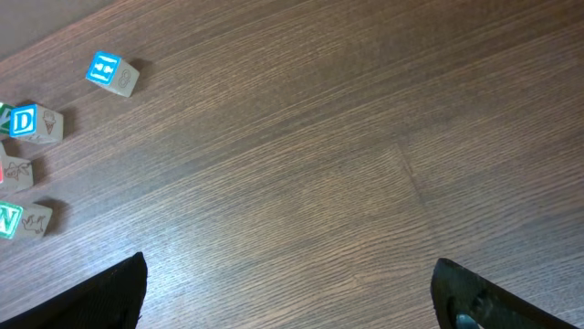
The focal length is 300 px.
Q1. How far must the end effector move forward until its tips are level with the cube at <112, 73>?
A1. The cube at <112, 73>: 22.3 centimeters.

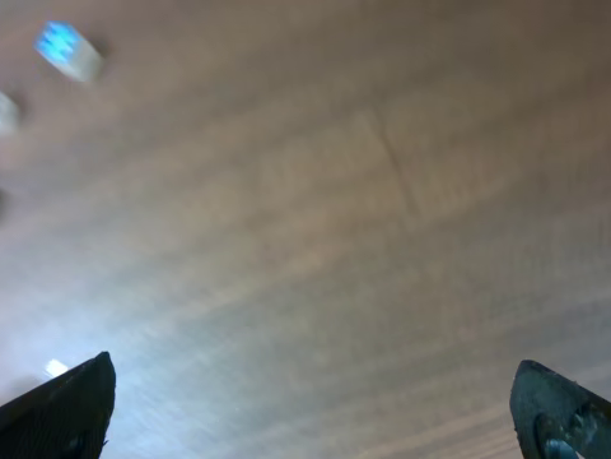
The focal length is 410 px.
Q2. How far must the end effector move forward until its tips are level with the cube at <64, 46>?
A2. The cube at <64, 46>: 32.8 centimeters.

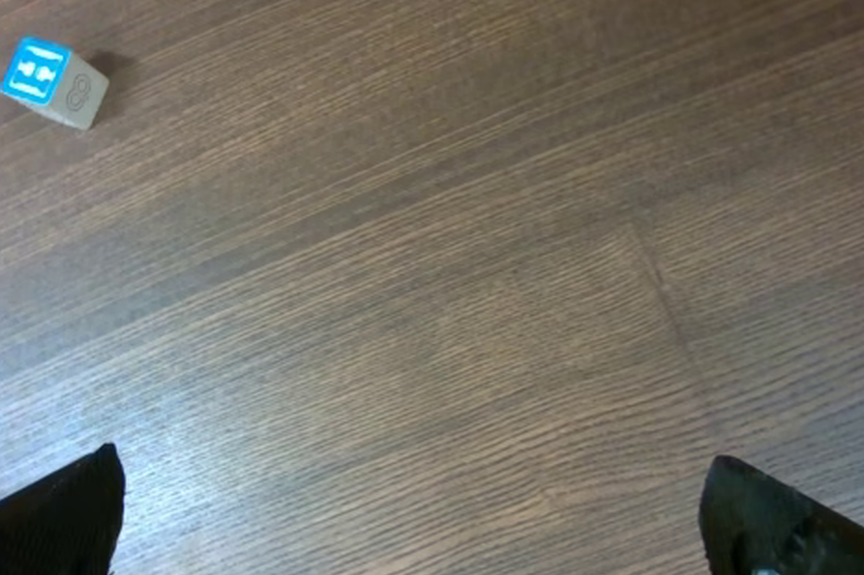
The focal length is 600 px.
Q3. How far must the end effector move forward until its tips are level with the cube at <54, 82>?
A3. The cube at <54, 82>: 22.3 centimeters.

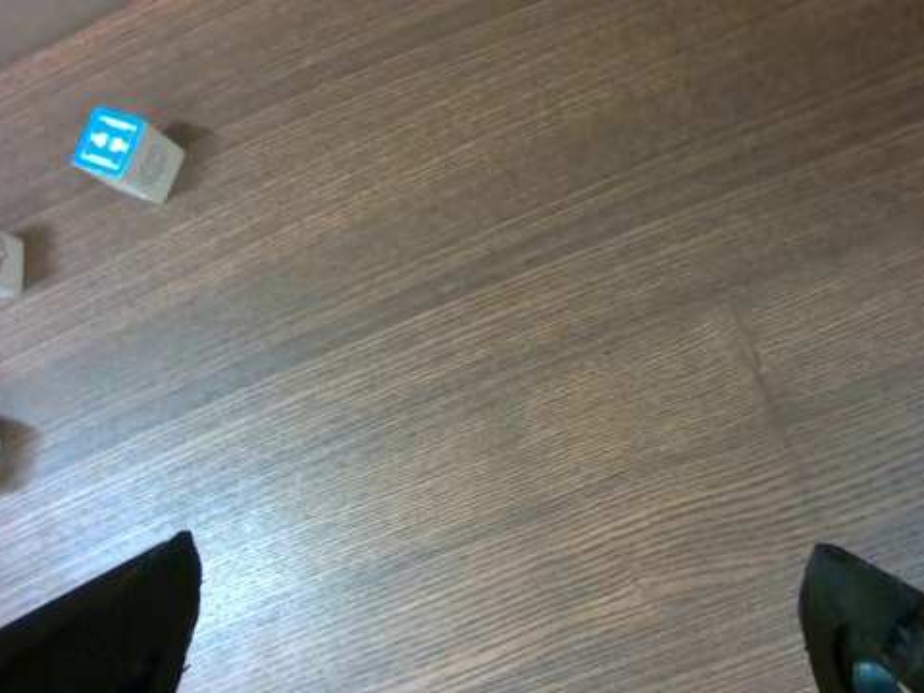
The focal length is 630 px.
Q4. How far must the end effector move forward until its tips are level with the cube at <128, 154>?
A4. The cube at <128, 154>: 22.3 centimeters.

